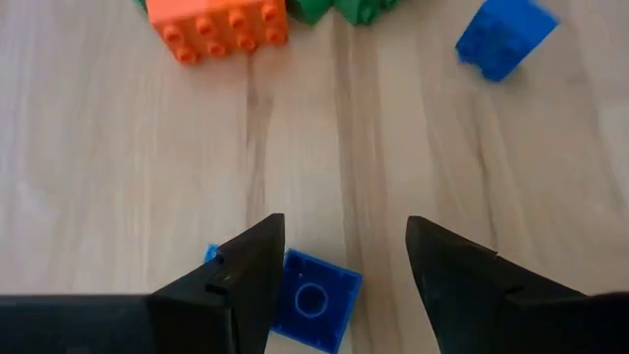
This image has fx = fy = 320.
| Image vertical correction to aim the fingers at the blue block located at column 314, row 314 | down |
